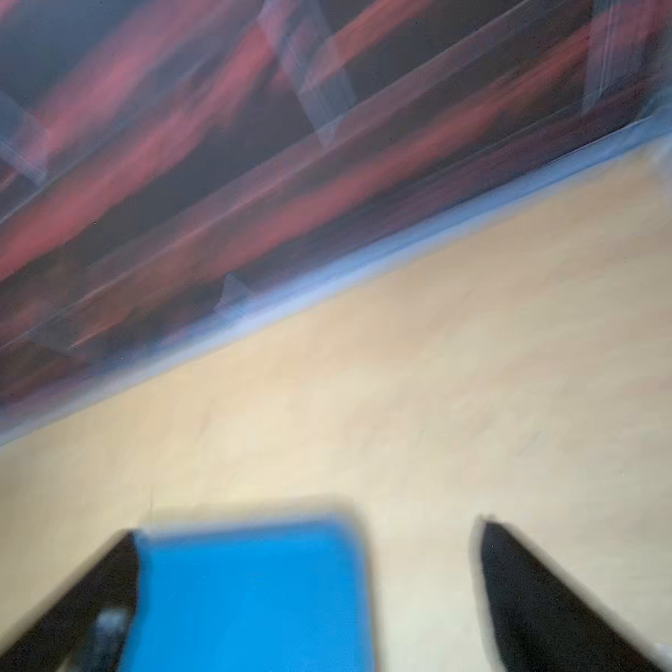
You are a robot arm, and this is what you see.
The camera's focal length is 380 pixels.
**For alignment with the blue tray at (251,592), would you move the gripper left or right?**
left

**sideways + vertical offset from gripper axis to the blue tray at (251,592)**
5.5 cm to the left, then 28.3 cm down

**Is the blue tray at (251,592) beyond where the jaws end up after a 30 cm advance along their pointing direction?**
no

